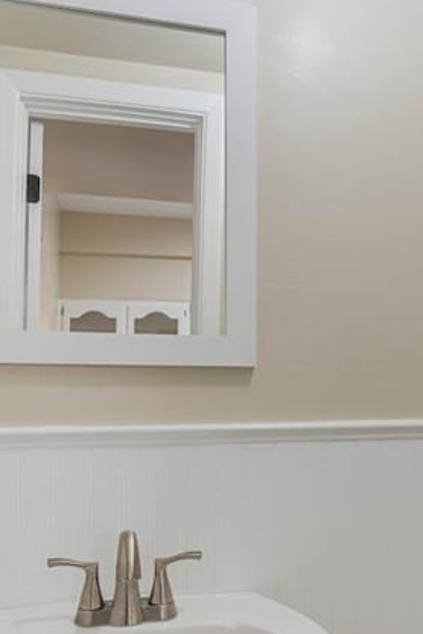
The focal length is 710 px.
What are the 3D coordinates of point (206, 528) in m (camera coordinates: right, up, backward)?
(-0.01, -0.38, -1.25)

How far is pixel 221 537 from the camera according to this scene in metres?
1.25

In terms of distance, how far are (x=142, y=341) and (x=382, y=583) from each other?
641mm

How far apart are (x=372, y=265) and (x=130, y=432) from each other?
1.81 ft

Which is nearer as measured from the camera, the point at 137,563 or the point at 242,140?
the point at 137,563

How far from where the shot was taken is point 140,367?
4.15 feet

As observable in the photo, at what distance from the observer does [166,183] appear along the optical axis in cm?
132

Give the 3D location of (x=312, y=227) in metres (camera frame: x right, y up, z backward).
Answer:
(0.19, 0.16, -1.35)

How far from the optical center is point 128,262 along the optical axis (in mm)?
1297

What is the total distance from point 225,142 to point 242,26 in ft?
0.68

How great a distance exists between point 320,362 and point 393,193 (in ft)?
1.18

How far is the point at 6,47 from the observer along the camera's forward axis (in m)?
1.29

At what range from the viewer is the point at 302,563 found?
1.27 m

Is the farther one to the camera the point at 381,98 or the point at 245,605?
the point at 381,98

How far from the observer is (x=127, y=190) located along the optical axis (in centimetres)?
131

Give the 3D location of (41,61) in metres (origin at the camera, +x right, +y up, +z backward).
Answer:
(-0.28, 0.42, -1.30)

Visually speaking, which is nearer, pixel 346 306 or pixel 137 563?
pixel 137 563

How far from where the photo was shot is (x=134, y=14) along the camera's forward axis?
1326 millimetres

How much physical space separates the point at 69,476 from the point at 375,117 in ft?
2.87

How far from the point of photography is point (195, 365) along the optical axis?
1.27 m

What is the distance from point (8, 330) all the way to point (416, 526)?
83 cm
